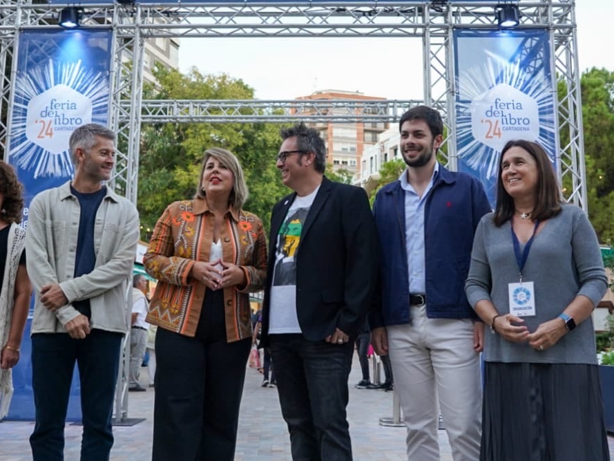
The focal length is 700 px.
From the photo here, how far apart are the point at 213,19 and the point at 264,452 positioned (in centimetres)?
557

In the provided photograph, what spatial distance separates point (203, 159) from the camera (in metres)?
3.86

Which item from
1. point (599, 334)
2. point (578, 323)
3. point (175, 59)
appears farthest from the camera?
point (175, 59)

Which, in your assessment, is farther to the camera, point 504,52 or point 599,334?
point 599,334

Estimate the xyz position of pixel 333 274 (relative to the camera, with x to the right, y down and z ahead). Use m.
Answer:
(0.13, 0.21, 3.35)

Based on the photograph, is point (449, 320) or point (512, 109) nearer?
point (449, 320)

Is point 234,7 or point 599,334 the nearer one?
point 234,7

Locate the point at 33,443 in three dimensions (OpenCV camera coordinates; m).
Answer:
(-1.37, 1.06, 3.52)

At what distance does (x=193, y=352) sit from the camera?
3399 millimetres

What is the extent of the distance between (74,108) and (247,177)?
20.2m

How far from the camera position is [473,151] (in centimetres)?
843

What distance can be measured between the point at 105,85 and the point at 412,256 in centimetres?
604

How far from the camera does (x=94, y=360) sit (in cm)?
357

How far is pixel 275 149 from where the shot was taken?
29.6 meters

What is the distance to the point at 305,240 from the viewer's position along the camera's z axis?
3.40 meters

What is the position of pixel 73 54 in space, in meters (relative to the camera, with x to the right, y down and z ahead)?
(-2.89, -2.18, 8.51)

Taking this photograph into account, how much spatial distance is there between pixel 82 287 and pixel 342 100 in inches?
451

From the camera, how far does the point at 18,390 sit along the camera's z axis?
7770 millimetres

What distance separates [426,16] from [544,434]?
681 centimetres

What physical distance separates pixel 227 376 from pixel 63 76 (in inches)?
245

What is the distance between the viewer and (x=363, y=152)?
249ft

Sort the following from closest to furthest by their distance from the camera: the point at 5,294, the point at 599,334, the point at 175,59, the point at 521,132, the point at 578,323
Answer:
the point at 578,323, the point at 5,294, the point at 521,132, the point at 599,334, the point at 175,59

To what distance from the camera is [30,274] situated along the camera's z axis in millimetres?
3614
